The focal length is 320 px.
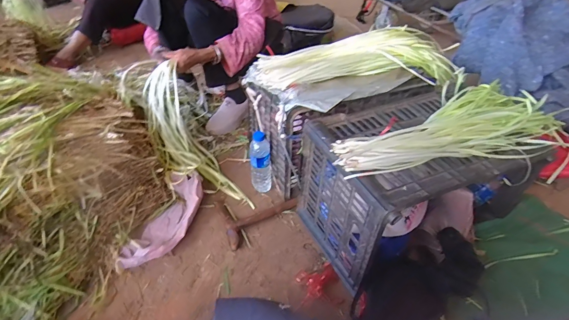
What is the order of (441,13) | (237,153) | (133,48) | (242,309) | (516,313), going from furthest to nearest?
(133,48) → (441,13) → (237,153) → (516,313) → (242,309)

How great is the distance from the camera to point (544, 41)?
106.1cm

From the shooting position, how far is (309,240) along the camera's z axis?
86.4cm

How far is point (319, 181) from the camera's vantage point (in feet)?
2.521

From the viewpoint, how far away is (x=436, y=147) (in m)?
0.657

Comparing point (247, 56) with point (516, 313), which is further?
point (247, 56)

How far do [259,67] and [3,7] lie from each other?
149.3 cm

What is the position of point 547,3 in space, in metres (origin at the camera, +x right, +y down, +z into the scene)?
(0.902, -0.539, 1.151)

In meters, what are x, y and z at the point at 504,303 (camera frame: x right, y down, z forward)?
(0.480, 0.316, 0.729)

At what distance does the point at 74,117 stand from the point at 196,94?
55.0 cm

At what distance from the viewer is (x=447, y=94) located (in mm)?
827

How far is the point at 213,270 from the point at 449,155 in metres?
0.589

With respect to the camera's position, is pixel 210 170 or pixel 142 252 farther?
pixel 210 170

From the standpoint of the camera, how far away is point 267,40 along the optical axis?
3.766ft

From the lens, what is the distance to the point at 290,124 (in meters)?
0.788

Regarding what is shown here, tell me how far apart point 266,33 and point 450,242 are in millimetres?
862

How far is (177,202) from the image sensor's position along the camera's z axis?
2.956ft

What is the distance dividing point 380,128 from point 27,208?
30.56 inches

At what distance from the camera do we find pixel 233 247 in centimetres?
81.9

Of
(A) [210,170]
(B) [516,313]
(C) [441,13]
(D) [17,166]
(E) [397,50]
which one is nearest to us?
(D) [17,166]

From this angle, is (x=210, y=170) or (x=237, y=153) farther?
(x=237, y=153)

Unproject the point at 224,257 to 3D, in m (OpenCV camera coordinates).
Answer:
(-0.154, 0.247, 0.813)

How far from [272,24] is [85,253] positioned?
92.0cm
